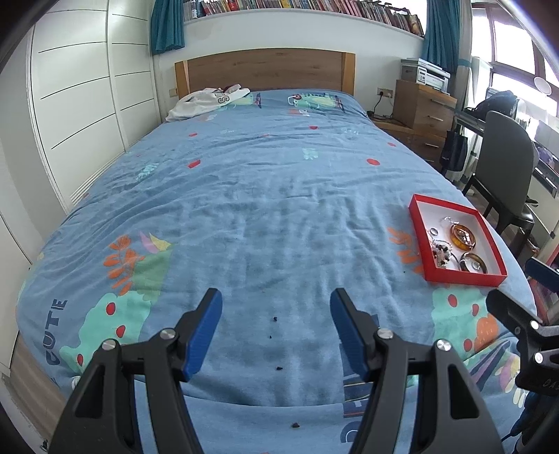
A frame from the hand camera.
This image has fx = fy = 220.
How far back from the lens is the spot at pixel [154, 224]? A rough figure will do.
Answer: 39 centimeters
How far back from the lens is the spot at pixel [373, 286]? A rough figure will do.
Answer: 29 centimeters
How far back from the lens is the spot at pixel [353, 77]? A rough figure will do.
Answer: 141 centimeters
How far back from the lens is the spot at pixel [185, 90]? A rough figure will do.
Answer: 149 centimeters
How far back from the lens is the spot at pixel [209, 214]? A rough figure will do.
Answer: 41 centimeters
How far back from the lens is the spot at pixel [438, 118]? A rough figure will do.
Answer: 127 centimeters
